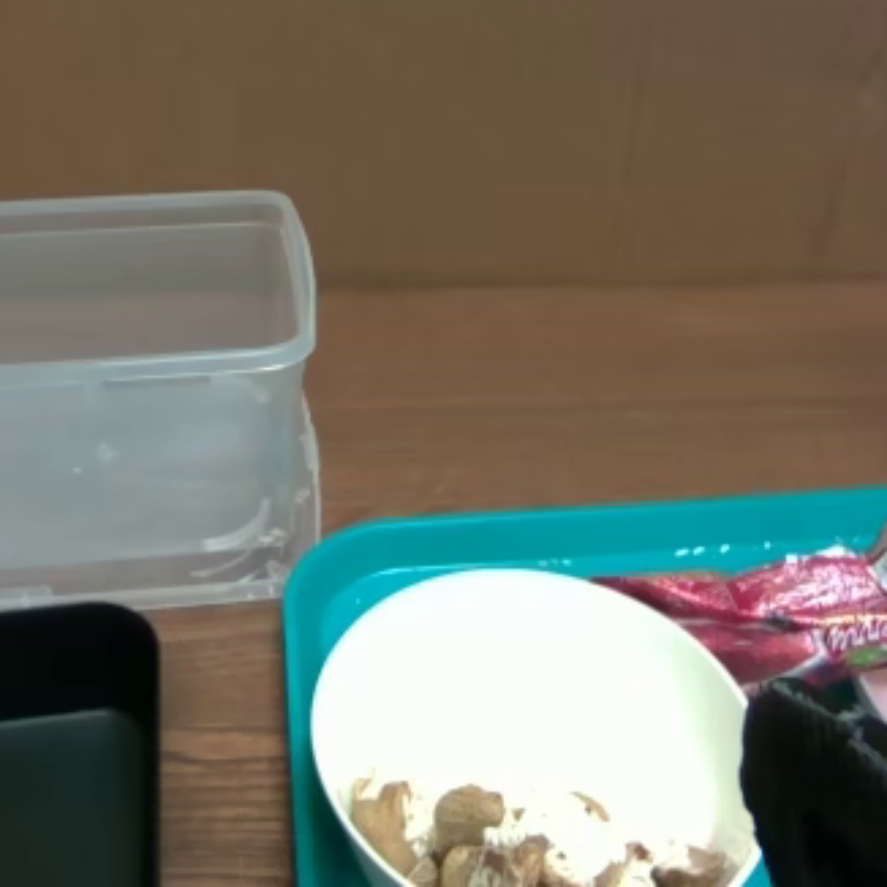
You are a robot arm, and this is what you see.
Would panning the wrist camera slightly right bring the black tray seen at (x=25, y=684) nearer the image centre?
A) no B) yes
A
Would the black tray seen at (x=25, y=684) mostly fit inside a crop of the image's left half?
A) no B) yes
B
